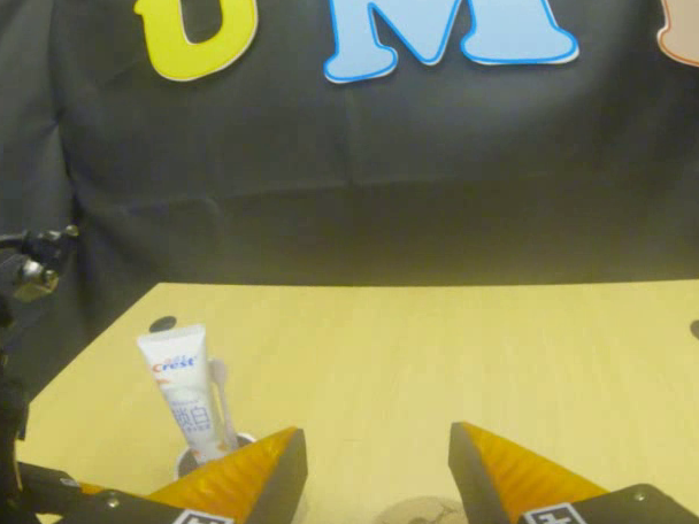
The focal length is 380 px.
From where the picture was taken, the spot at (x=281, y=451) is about 12.2 cm away.
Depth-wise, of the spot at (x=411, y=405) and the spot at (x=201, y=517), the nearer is the spot at (x=201, y=517).
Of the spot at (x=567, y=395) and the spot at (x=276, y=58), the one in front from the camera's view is the spot at (x=567, y=395).
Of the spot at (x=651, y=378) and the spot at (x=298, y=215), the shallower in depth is the spot at (x=651, y=378).
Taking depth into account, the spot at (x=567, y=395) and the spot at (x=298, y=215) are 50.2 cm apart.
